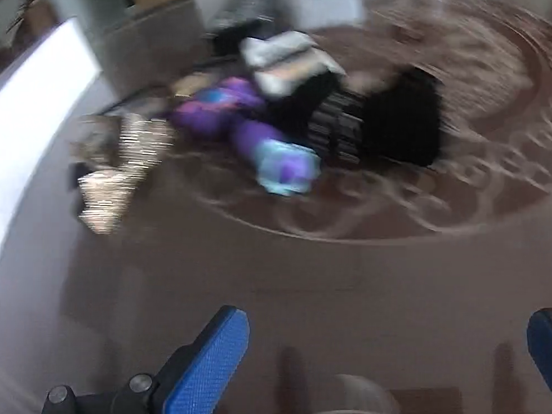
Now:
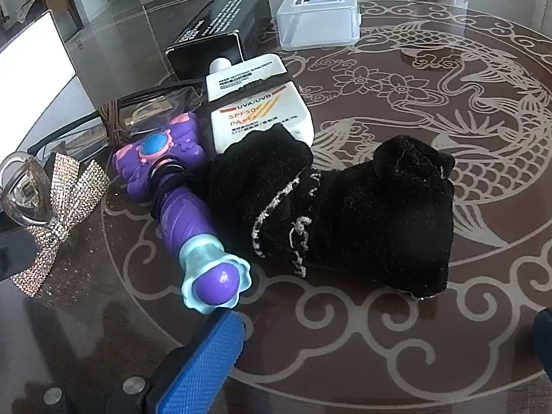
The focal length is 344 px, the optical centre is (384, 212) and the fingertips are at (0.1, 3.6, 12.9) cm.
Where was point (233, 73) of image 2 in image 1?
[265, 46]
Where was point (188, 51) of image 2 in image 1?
[224, 34]
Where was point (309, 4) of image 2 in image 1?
out of view
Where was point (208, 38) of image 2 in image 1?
[239, 22]
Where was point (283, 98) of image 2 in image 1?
[313, 59]
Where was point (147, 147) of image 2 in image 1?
[209, 100]
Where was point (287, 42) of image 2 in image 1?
[299, 24]
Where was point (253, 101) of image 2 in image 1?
[288, 63]
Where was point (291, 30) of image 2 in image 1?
[300, 15]
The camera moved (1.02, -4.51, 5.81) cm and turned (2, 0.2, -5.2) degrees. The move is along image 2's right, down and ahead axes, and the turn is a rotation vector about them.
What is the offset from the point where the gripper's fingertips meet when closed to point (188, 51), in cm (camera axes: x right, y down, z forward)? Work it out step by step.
In image 1: (224, 34)
Lens distortion: too large to triangulate
Depth by eye: about 19.2 cm
Right of the camera: about -13.8 cm
Down from the camera: about -11.2 cm
Offset = (right, down, depth) - fingertips = (-13.8, -11.2, 19.2) - (0.1, 3.6, 12.9) = (-13.9, -14.8, 6.3) cm
Between the fingers? no
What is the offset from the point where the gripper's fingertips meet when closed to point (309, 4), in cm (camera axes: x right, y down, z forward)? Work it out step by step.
In image 1: out of view, so can't triangulate
Depth by eye: about 21.5 cm
Right of the camera: about -5.5 cm
Down from the camera: about -15.4 cm
Offset = (right, down, depth) - fingertips = (-5.5, -15.4, 21.5) - (0.1, 3.6, 12.9) = (-5.6, -19.0, 8.6) cm
Between the fingers? no
